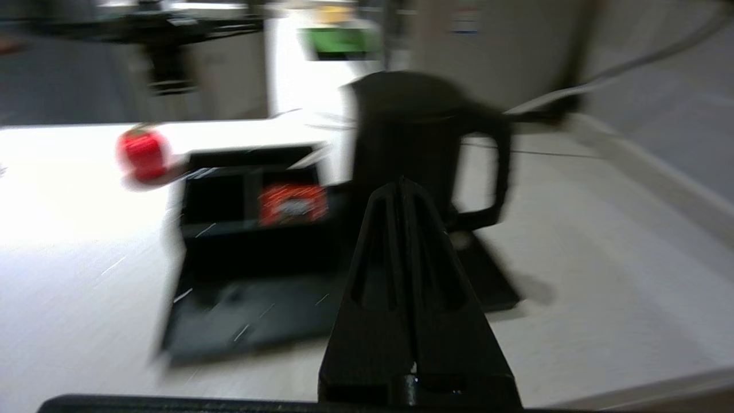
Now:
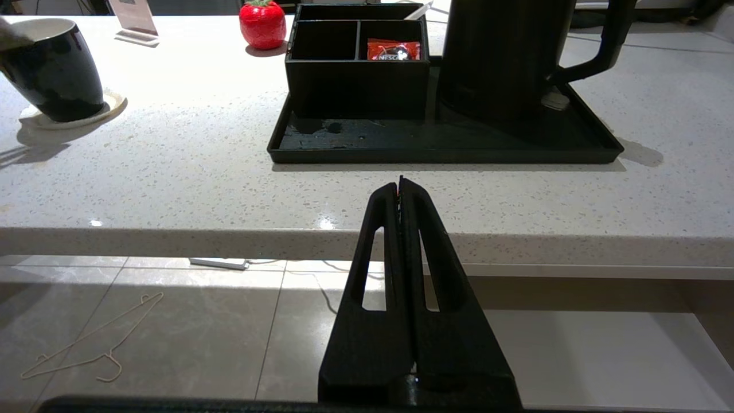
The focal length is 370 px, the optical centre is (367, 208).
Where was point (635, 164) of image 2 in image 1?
[533, 305]
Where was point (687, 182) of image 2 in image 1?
[578, 322]
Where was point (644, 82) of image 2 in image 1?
[525, 195]
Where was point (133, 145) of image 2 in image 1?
out of view
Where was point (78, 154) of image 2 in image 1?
out of view
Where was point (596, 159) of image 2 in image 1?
[500, 305]
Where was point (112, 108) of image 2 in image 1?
out of view
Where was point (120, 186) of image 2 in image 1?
out of view
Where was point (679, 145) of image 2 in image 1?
[564, 273]
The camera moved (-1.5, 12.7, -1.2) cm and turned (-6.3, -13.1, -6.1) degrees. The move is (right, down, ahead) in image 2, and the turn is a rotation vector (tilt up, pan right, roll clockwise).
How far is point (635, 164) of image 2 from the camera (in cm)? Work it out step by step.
Match in image 1: (533, 305)
Lens distortion: small
With the camera's turn undone = (533, 305) rotated by (6.3, 13.1, 6.1) degrees = (631, 296)
Disparity in y = 296 - 164 = 132 px
Pixels from centre = 296 - 208 = 88 px
Depth = (focal length · move down - pixels from centre · move ahead) / disparity = (370 · 12.7 - 88 · (-1.2)) / 132 = (4699 - (-105.6)) / 132 = 4804.6 / 132 = 36.4 cm
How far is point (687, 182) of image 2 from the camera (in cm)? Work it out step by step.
Match in image 1: (578, 322)
Lens distortion: small
With the camera's turn undone = (578, 322) rotated by (6.3, 13.1, 6.1) degrees = (685, 324)
Disparity in y = 324 - 182 = 142 px
Pixels from centre = 324 - 208 = 116 px
Depth = (focal length · move down - pixels from centre · move ahead) / disparity = (370 · 12.7 - 116 · (-1.2)) / 142 = (4699 - (-139.2)) / 142 = 4838.2 / 142 = 34.1 cm
